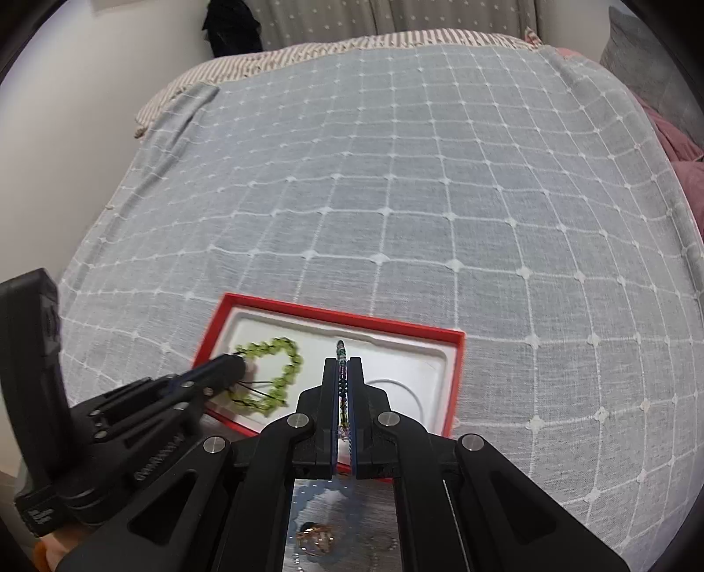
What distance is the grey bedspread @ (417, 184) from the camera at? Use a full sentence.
The picture puts the grey bedspread @ (417, 184) at a depth of 35.6cm.
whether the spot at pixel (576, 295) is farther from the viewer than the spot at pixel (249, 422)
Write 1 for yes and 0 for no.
1
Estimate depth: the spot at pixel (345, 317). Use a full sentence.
The camera depth at the spot at pixel (345, 317) is 19.9cm.
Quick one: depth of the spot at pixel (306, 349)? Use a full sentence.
The estimated depth of the spot at pixel (306, 349) from the camera is 21.0cm.
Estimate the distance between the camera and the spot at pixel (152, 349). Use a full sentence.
By my estimate, the spot at pixel (152, 349) is 29.2cm from the camera.
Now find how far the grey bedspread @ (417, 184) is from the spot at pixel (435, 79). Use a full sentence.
The 3D distance between the spot at pixel (435, 79) and the grey bedspread @ (417, 184) comes to 39.6cm.
